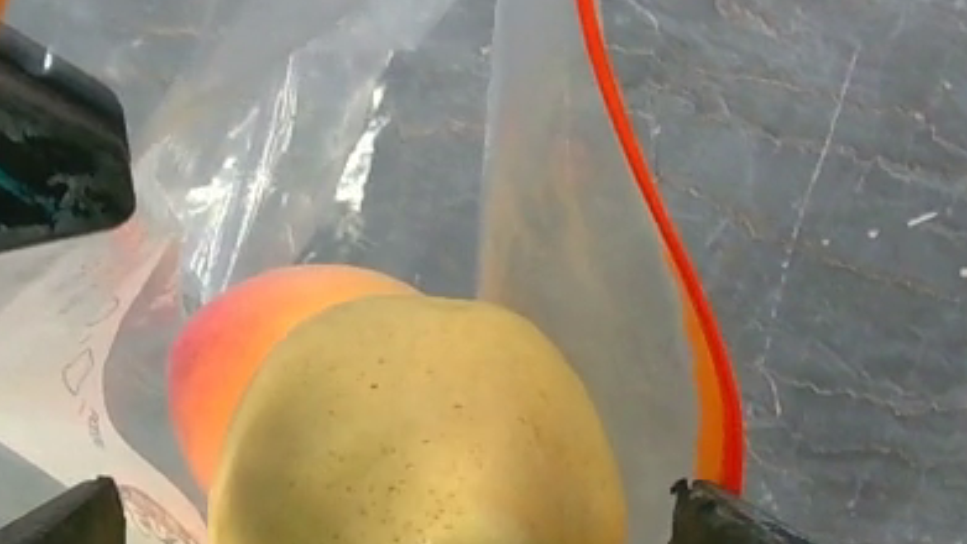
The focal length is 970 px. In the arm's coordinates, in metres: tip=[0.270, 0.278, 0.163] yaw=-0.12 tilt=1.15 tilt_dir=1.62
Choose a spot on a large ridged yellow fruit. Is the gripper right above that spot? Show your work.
Large ridged yellow fruit: pixel (419, 498)
Where the gripper would land: (393, 492)
Error right in the picture ≈ 0.008 m
Error up in the picture ≈ -0.003 m
Picture right, in the arm's axes = (cos(yaw), sin(yaw)) = (cos(-0.12), sin(-0.12)) = (0.993, -0.120)
Picture up, in the arm's axes = (-sin(yaw), cos(yaw)) = (0.120, 0.993)
Move = error right · picture right + error up · picture up = 0.008 · (0.993, -0.120) + (-0.003) · (0.120, 0.993) = (0.008, -0.004) m
Target = tip + move = (0.270, 0.278) + (0.008, -0.004) = (0.278, 0.274) m
Distance to move = √(0.008² + (-0.004)²) = 0.009 m
Lined up (within 0.02 m)? 0.009 < 0.02, so yes
